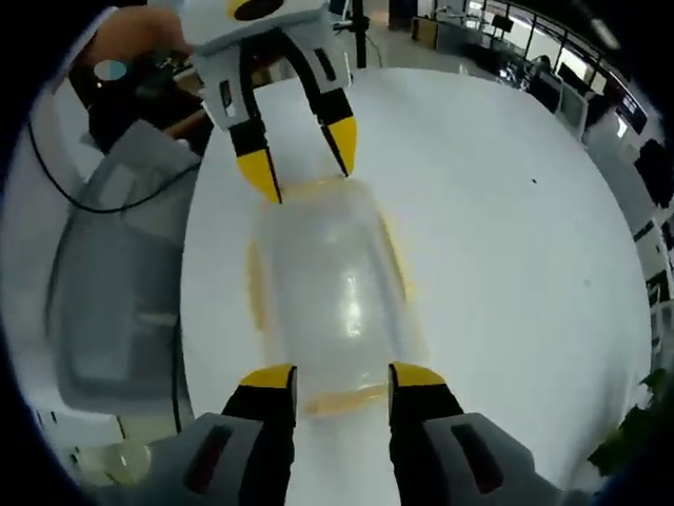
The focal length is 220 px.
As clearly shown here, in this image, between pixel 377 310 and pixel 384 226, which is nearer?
pixel 377 310

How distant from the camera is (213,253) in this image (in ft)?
0.830

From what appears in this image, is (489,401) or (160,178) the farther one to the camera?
(160,178)

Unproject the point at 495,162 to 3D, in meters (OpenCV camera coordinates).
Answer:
(0.270, -0.169, 0.292)

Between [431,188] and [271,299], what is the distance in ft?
0.799

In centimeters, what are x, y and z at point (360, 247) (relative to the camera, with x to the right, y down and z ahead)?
(2.2, -1.4, 24.3)

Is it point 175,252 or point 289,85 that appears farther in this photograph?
point 289,85

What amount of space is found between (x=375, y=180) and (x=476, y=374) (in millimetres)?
264

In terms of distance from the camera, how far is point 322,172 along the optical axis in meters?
0.290

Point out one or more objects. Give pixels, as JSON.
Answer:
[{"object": "chair", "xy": [105, 285]}]

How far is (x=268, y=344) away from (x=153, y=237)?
0.751ft

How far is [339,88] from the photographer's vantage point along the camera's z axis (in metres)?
0.120

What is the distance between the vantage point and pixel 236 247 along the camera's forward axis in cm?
25.4

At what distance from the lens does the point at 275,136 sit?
336 mm

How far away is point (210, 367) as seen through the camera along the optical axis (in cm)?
19.9

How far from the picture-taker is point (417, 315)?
0.690ft

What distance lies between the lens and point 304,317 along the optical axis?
0.217 metres

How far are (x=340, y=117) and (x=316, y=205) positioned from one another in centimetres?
14.3
